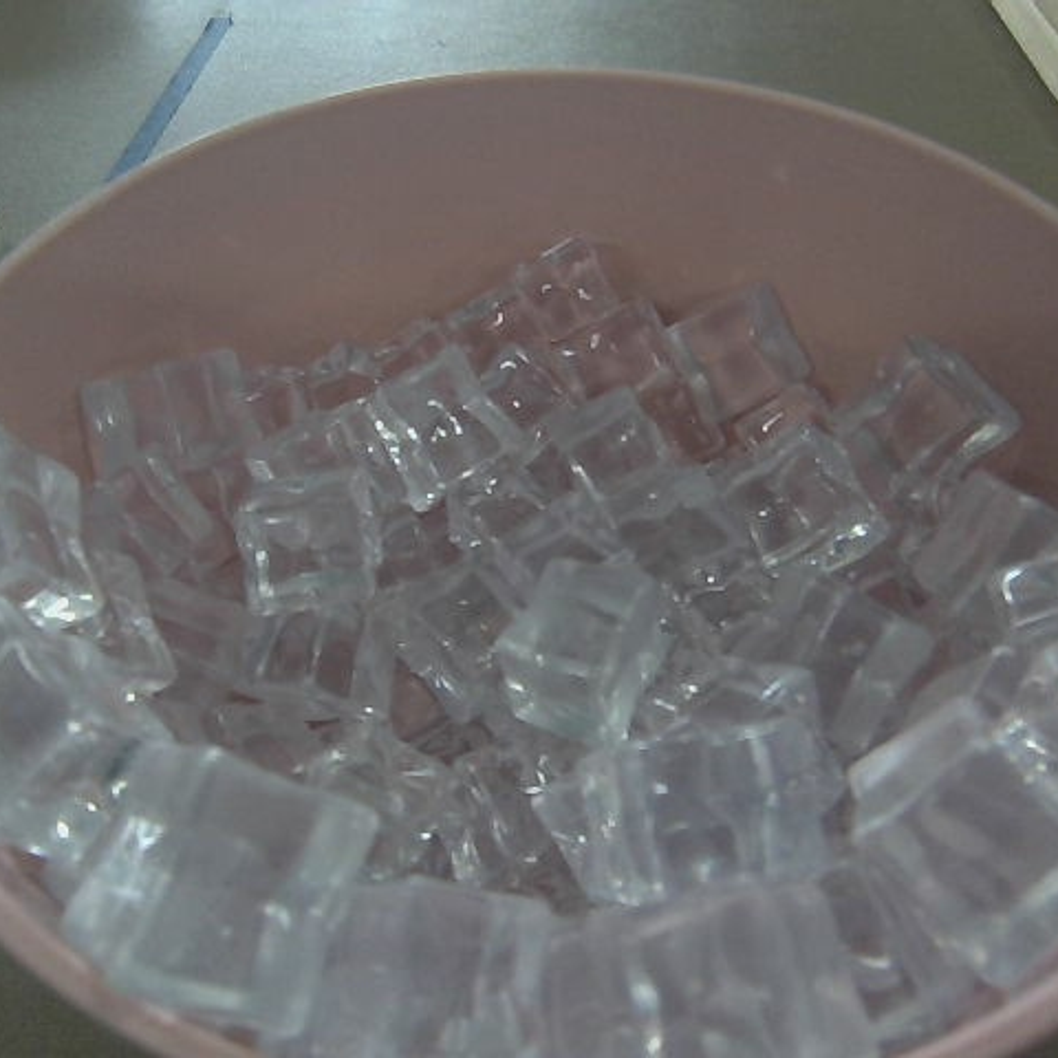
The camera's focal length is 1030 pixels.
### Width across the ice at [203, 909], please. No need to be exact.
3 cm

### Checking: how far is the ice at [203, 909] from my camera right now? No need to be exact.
11 cm

